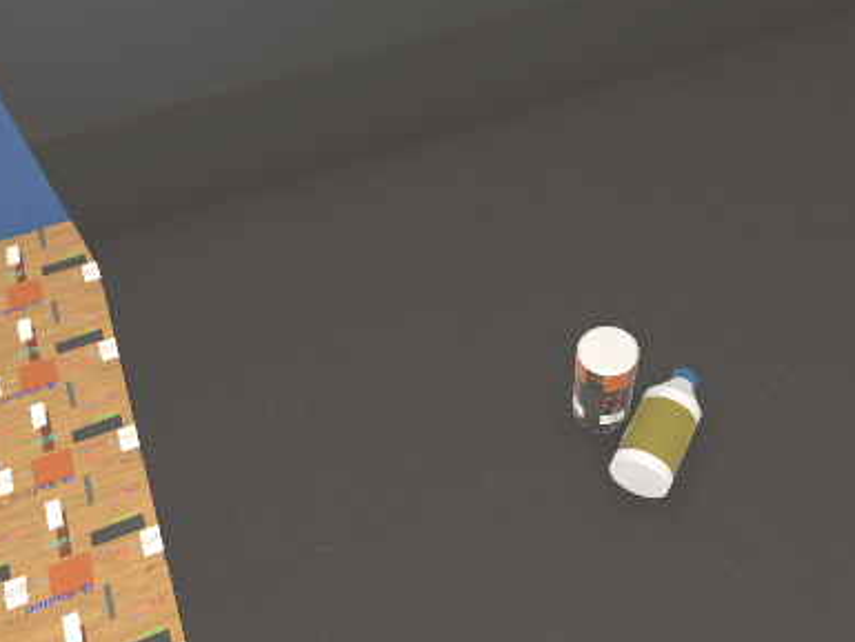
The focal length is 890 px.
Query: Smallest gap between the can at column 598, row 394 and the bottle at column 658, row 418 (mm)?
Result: 10 mm.
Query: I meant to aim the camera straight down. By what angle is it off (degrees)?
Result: 39 degrees.
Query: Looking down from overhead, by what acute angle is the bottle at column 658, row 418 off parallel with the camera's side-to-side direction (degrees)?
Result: 61 degrees.
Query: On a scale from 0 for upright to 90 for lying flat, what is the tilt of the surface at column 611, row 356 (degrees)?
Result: 89 degrees.
